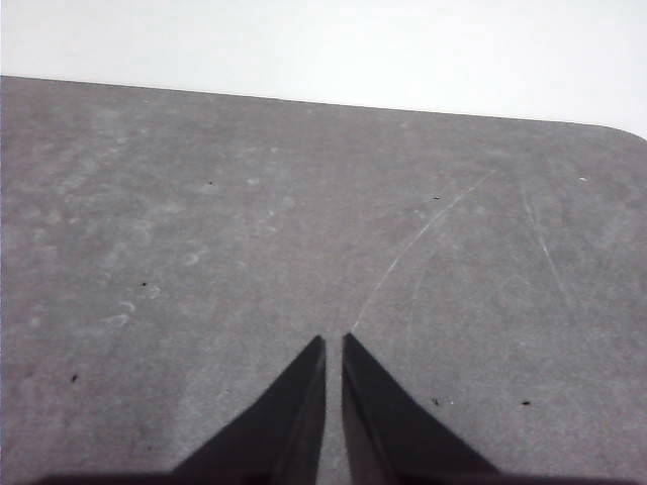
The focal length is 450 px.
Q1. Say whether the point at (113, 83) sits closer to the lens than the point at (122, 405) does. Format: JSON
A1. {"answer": false}

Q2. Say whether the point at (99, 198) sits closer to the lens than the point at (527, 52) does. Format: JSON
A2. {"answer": true}

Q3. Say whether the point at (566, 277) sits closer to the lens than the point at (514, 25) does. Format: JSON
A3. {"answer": true}

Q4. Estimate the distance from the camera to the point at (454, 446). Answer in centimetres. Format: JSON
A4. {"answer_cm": 7.2}

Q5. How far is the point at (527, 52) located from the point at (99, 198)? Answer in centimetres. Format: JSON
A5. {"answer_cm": 59.8}

